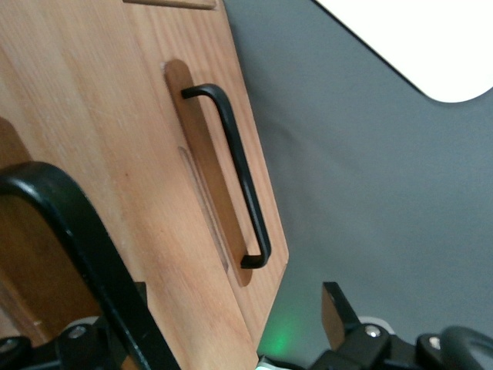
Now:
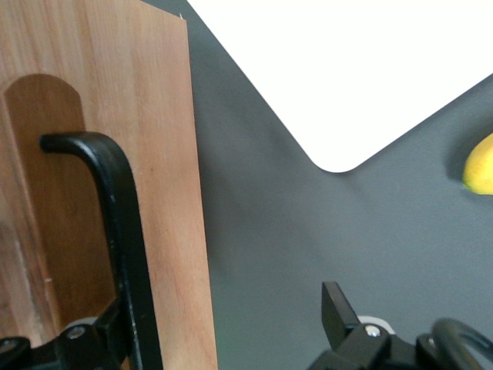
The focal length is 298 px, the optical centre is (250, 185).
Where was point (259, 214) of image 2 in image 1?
[355, 172]
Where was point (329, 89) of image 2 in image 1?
out of view
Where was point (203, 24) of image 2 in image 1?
out of view
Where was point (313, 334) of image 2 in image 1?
[432, 289]
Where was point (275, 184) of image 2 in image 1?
[372, 134]
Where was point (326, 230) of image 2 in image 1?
[443, 173]
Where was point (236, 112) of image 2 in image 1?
[311, 56]
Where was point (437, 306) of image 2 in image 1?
out of view
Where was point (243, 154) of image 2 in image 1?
[326, 107]
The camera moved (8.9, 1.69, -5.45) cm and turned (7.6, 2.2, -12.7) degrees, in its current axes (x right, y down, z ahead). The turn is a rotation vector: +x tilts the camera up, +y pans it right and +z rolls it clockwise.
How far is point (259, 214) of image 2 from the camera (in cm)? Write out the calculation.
Match in image 1: (355, 172)
Lens distortion: small
Corrected for the turn = (355, 172) rotated by (-7.6, -2.2, 12.7) degrees = (339, 233)
Parallax in x = 339 - 259 = 80 px
Pixels from centre = 339 - 250 = 89 px
Depth = (focal length · move right - pixels from centre · move ahead) / parallax = (298 · 8.9 - 89 · (-5.45)) / 80 = (2652.2 - (-485.05)) / 80 = 3137.25 / 80 = 39.2 cm
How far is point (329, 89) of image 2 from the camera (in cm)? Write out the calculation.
Match in image 1: out of view, so can't triangulate
Depth by eye ≈ 31.5 cm
